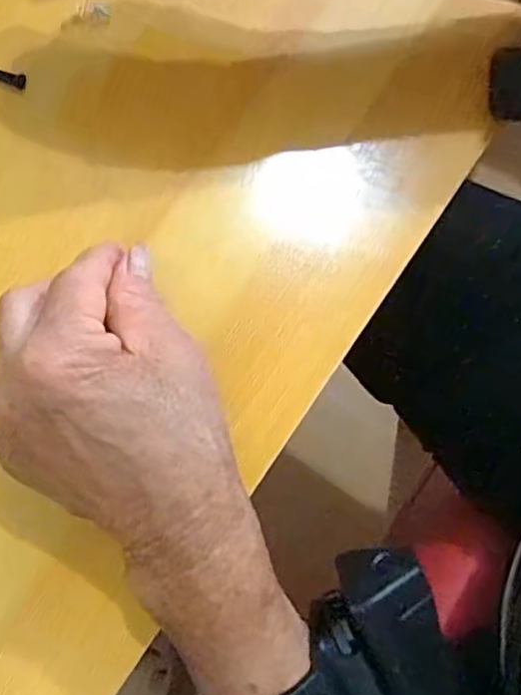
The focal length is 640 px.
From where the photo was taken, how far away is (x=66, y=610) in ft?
0.779

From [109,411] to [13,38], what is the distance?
0.210 m

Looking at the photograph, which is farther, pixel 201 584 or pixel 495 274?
pixel 495 274

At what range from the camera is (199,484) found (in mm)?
205

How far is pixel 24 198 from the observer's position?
0.286 metres

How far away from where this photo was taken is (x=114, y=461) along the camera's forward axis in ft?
0.653

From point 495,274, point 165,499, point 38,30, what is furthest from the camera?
point 495,274

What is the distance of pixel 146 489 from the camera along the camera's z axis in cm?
20.0

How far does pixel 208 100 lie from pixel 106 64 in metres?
0.053

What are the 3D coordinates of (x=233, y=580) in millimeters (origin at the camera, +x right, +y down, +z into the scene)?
(-10, 76, 207)

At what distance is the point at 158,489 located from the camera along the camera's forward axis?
0.201 meters

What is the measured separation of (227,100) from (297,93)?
34mm

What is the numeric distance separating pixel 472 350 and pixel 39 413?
12.91 inches

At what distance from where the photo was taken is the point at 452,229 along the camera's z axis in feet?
1.451

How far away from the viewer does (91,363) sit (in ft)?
0.653

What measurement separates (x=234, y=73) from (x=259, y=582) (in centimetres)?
23.3

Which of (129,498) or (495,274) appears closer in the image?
(129,498)

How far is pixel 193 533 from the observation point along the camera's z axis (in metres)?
0.204

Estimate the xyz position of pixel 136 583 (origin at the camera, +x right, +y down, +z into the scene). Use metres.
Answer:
(-0.044, 0.084, 0.219)

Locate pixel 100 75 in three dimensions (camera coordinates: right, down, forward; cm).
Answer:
(-8.0, -13.3, 30.8)

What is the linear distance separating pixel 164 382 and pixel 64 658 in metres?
0.118

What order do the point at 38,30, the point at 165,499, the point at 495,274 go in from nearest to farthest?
1. the point at 165,499
2. the point at 38,30
3. the point at 495,274
